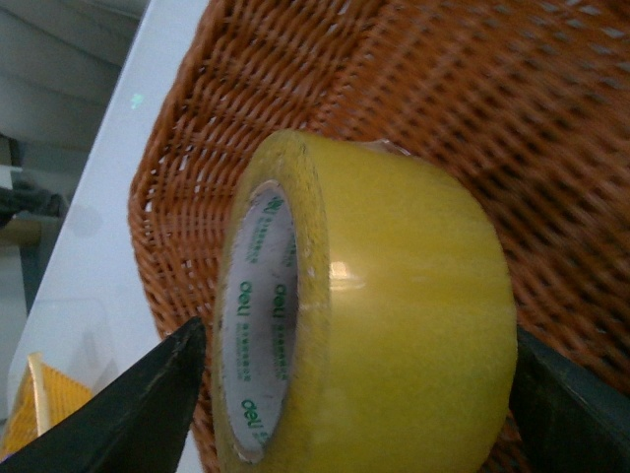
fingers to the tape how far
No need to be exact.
Around 3 cm
